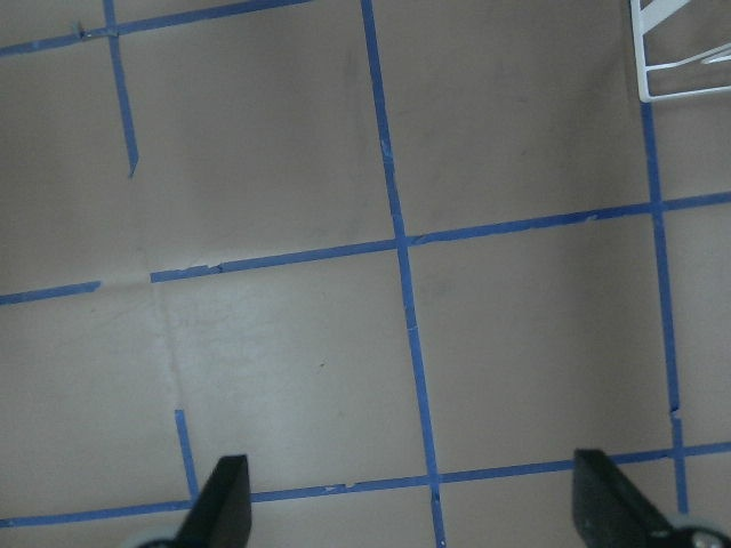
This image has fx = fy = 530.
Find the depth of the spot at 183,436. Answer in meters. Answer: 0.547
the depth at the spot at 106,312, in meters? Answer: 0.537
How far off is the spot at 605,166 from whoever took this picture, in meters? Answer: 0.492
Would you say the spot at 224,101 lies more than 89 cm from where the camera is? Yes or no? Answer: no
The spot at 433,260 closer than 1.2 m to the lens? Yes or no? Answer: yes
